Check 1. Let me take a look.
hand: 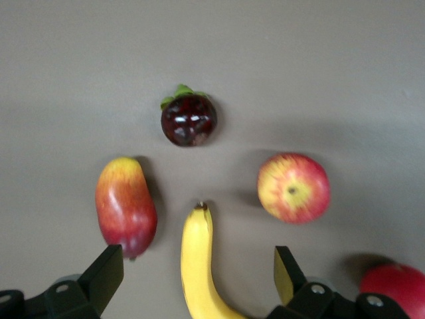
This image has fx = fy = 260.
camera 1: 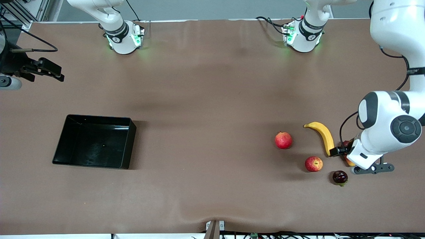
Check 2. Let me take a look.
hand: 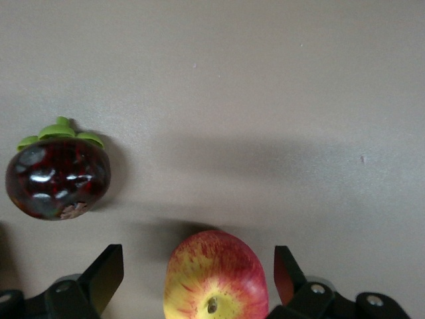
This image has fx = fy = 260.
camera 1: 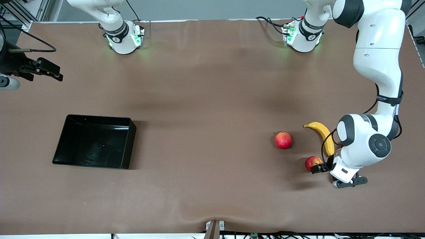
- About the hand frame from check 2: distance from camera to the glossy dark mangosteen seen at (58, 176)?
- 153 millimeters
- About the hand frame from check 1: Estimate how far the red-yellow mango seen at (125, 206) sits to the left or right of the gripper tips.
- left: 88 millimeters
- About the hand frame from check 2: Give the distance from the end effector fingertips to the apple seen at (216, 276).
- 17 millimeters
